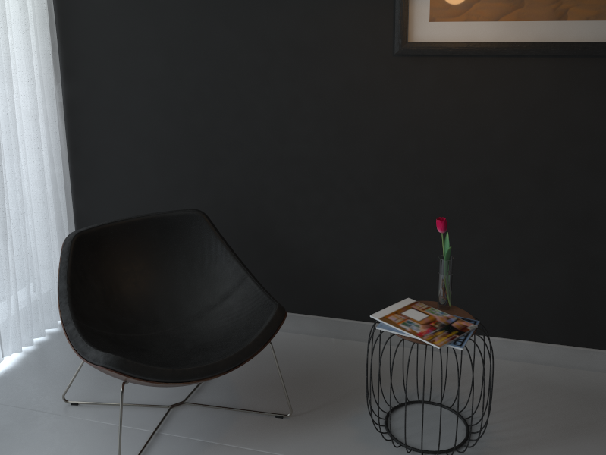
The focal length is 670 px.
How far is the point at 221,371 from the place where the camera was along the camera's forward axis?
233 centimetres

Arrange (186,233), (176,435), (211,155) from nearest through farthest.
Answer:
(176,435) < (186,233) < (211,155)

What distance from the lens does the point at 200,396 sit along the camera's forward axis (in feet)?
9.20

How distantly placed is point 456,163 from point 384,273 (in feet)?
1.98

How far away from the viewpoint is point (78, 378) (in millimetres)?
2931

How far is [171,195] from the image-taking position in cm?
323

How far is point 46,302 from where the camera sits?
3.27 meters

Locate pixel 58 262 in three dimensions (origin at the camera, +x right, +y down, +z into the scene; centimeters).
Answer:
(-121, 17, 330)

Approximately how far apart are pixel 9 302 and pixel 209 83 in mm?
1311

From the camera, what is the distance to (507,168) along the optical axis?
278cm

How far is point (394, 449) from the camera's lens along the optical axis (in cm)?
250

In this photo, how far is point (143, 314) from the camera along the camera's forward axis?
8.92 feet

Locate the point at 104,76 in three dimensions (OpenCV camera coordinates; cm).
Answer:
(-95, -71, 311)

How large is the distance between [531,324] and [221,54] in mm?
1792

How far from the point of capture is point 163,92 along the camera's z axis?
306cm

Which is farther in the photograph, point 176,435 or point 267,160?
point 267,160

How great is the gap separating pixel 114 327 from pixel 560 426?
171cm

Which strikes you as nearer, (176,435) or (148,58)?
(176,435)

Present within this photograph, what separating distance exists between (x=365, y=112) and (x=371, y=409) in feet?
3.91

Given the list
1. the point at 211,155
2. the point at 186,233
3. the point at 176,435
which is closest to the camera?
the point at 176,435

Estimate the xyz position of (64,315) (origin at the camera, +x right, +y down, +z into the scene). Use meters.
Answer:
(-0.87, 0.32, 2.45)

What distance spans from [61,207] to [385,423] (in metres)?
1.83
